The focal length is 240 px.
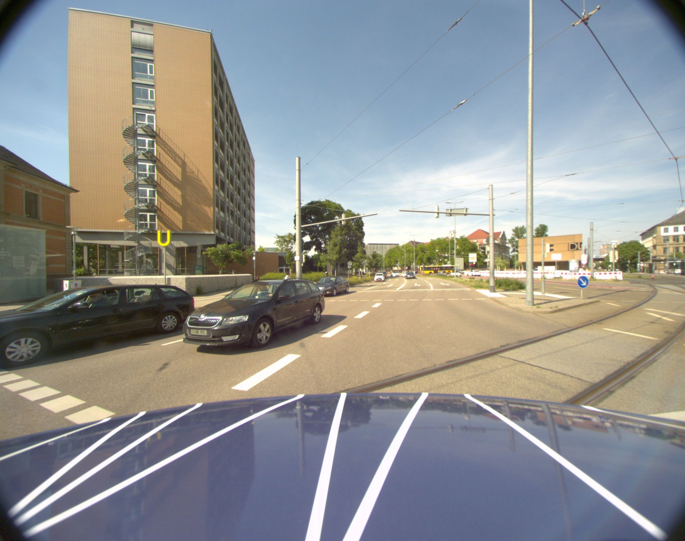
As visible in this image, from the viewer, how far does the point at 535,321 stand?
26.9 feet

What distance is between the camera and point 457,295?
1767 centimetres

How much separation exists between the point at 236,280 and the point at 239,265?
719 inches

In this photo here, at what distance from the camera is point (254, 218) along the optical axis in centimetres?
7491

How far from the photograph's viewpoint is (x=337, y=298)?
54.7 ft

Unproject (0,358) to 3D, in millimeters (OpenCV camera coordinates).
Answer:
(-5983, 1480, 4191)

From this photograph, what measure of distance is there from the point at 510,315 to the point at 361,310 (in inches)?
242

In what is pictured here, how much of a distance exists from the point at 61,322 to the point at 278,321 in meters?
4.27

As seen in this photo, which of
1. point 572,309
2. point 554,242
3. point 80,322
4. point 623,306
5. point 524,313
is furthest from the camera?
point 554,242

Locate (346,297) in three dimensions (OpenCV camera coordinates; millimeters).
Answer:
(187, 1743, 17115)

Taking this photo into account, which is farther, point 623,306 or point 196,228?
point 196,228

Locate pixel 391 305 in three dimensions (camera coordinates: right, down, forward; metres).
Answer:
(2.67, 1.82, 13.59)

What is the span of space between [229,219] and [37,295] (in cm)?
3499

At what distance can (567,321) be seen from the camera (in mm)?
8177

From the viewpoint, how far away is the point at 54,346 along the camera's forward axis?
4.77m

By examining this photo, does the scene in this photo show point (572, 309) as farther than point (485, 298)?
No

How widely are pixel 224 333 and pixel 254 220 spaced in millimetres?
77277

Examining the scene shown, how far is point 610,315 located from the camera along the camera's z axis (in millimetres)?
9459

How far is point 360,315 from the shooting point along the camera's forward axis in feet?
34.5

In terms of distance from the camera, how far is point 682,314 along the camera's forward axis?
9.42 m

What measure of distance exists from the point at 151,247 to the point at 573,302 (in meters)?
46.8

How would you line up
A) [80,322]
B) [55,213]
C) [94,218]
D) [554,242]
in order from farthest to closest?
[554,242]
[94,218]
[55,213]
[80,322]

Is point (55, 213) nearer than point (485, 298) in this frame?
No
